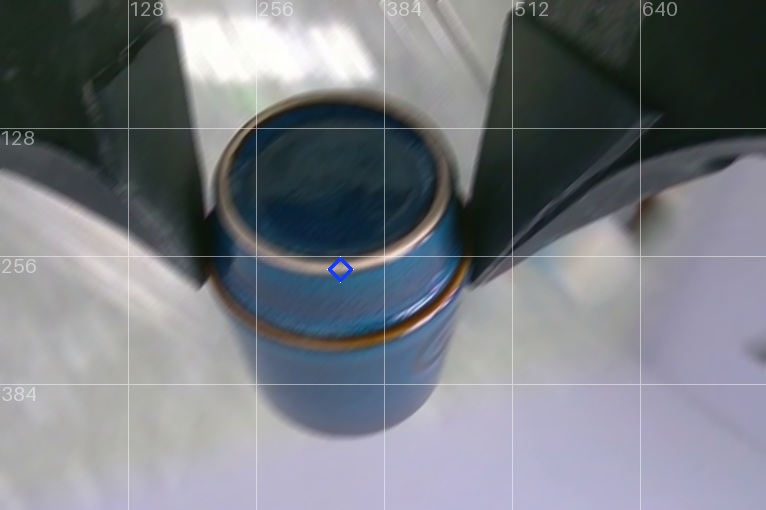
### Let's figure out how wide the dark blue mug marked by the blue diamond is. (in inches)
2.3 inches

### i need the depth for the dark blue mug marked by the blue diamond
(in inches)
4.5 inches

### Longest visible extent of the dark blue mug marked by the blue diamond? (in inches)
3.7 inches

